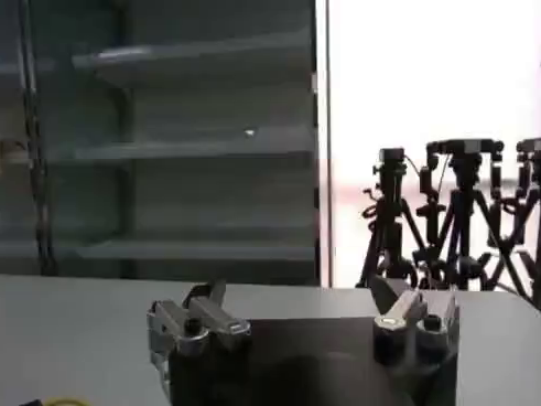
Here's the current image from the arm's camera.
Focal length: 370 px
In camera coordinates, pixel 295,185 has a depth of 1.555 m.
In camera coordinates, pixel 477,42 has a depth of 1.544 m.
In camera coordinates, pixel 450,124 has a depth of 1.589 m.
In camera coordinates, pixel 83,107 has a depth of 1.472 m.
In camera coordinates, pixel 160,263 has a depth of 1.691 m.
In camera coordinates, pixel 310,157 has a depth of 1.526 m.
